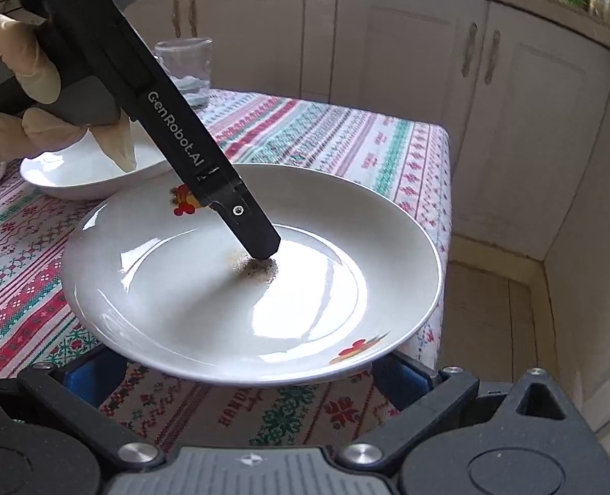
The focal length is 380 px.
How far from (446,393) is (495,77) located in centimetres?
97.0

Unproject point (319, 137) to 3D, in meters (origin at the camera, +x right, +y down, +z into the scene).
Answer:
(0.019, -0.128, 0.433)

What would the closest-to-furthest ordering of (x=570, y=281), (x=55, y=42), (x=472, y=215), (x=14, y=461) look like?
(x=14, y=461) → (x=55, y=42) → (x=570, y=281) → (x=472, y=215)

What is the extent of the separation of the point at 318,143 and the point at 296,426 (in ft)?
1.06

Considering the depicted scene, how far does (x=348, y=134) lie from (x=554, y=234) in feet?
2.90

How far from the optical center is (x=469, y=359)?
0.88m

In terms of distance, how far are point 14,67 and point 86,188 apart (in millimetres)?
155

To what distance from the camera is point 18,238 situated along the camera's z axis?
0.834 ft

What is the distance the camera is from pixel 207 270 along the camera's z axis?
0.551ft

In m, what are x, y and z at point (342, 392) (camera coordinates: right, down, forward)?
(0.020, 0.073, 0.183)

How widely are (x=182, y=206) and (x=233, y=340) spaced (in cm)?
8.0

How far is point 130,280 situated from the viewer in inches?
6.04

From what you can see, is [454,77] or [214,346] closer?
[214,346]

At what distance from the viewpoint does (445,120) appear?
36.29 inches

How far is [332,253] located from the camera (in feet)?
0.60

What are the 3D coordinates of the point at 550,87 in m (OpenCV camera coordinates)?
(0.634, -0.400, 0.750)

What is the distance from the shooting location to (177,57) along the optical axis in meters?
0.43

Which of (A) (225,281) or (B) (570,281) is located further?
(B) (570,281)

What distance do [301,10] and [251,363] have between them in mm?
990

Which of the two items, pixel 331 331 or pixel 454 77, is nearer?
pixel 331 331

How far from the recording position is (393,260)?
0.555 ft

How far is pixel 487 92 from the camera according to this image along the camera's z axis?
833mm

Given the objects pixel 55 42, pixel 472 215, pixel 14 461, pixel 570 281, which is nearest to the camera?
pixel 14 461
